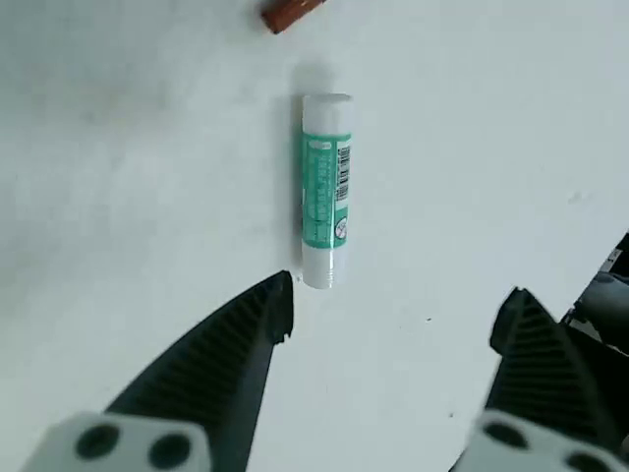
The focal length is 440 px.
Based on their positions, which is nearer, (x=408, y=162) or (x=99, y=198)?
(x=99, y=198)

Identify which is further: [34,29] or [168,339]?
[168,339]

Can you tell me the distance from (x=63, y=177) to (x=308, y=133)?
0.103 metres

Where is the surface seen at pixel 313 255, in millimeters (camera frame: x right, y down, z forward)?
(-7, 10, 238)

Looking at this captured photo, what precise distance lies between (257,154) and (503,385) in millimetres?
154

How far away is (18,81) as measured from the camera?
0.488 ft

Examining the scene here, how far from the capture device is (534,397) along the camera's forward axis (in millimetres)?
86

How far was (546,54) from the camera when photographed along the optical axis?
0.990 ft

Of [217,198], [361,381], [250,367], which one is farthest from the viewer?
[361,381]

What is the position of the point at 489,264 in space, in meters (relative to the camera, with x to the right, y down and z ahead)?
(0.134, 0.023, 0.364)

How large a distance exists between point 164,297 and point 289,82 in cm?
11.8

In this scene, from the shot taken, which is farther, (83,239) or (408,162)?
(408,162)

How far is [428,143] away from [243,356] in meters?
0.209

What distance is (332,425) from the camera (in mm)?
323

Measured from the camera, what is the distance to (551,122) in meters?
0.342

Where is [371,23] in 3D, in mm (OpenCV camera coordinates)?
(22, -102, 213)

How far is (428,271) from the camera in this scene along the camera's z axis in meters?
0.320

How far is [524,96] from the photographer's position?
30.8cm

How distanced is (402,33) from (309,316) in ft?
0.542

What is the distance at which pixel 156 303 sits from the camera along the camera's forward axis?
214 mm

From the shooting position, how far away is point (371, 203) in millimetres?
266

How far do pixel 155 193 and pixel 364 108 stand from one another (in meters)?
0.113

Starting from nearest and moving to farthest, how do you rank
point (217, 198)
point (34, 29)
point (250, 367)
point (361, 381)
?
point (250, 367) < point (34, 29) < point (217, 198) < point (361, 381)
